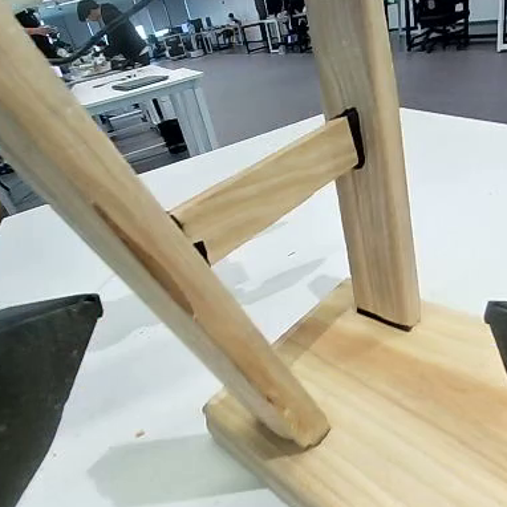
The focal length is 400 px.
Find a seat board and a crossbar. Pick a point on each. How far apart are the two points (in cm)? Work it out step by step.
Seat board: at (432, 433), depth ≈ 17.7 cm
Crossbar: at (266, 191), depth ≈ 16.9 cm
Difference across the image ≈ 12.7 cm
Depth difference = 17.7 − 16.9 = 0.8 cm
Total distance = √(difference across the image² + depth difference²) = √(12.7² + 0.8²) = 12.7 cm
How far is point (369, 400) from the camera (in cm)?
19.8
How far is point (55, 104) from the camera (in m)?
0.098
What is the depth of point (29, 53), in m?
0.094
